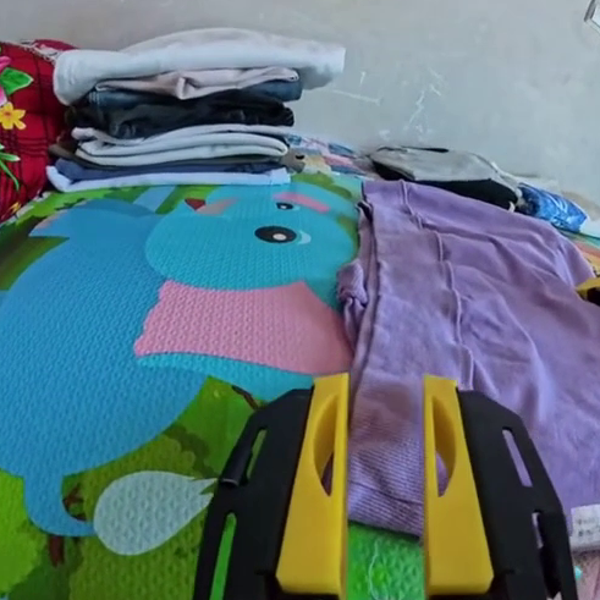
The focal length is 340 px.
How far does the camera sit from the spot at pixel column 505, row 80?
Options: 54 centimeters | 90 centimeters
90 centimeters
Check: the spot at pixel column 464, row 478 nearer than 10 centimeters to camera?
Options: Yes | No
Yes
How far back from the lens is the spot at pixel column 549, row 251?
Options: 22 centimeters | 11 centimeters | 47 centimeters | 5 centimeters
47 centimeters
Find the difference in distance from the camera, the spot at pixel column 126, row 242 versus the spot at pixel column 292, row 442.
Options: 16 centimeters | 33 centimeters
33 centimeters
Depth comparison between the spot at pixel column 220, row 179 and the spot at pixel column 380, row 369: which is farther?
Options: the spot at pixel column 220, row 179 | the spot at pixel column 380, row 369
the spot at pixel column 220, row 179
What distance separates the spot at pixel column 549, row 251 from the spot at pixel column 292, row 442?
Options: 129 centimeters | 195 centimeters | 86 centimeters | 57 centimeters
57 centimeters
